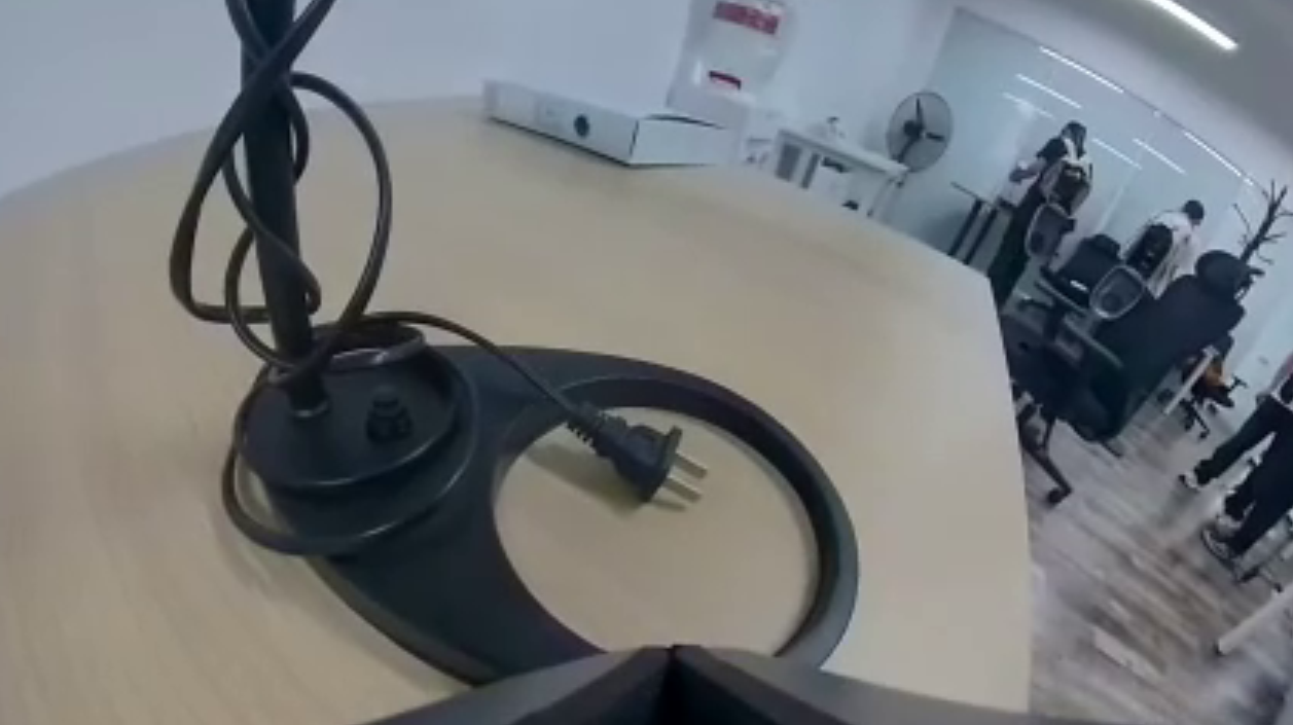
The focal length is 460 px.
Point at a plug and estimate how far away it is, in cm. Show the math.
Pixel: (646, 455)
Edge pixels: (610, 414), (695, 499)
Apparent size = sqrt((695 - 610)^2 + (499 - 414)^2) = 120 px
Actual size: about 4.6 cm
Depth = focal length * actual size / apparent size = 460 * 4.6 / 120 = 17.6 cm
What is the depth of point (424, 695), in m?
0.104
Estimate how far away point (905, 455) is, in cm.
22.9
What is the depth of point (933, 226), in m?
4.074
